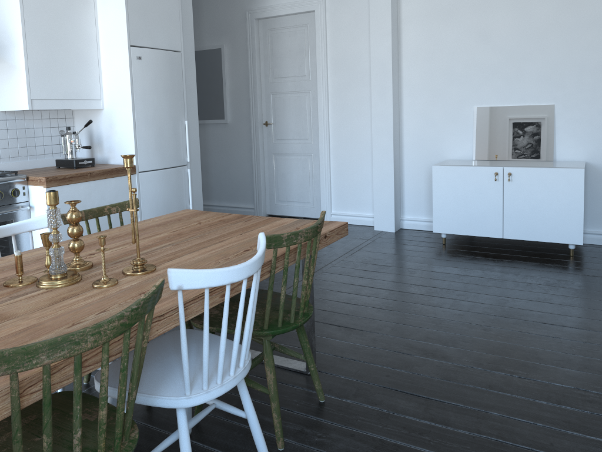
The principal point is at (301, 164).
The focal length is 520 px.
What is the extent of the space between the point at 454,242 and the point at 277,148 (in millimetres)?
2359

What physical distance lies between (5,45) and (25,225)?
206 cm

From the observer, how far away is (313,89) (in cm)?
584

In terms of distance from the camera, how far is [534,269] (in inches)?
155

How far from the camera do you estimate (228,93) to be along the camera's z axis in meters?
6.37

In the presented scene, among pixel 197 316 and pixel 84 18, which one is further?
pixel 84 18

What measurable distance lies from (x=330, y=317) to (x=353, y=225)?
8.35 ft

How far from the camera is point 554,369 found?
2.44 meters

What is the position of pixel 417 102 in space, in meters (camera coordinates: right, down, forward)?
(1.17, -0.62, 5.23)

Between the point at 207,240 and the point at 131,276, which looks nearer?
the point at 131,276

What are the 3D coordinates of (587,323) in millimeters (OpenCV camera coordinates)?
(1621, 903, 2929)

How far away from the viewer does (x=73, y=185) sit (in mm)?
3619

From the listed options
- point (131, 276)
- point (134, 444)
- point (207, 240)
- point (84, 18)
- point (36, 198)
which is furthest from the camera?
point (84, 18)

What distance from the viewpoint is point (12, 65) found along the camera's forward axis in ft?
12.1

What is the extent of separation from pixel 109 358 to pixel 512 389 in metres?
1.81

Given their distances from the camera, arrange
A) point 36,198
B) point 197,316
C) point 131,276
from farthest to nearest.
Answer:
point 36,198 → point 197,316 → point 131,276

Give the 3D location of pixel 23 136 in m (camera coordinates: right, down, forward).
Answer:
(-2.15, -0.22, 4.02)

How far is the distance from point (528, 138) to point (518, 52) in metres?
0.79

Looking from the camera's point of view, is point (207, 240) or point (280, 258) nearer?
point (280, 258)

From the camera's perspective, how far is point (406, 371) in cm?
247

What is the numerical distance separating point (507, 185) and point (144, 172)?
3.00 meters

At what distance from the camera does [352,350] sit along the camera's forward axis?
2.71 metres

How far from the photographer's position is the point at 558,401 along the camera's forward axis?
218 cm
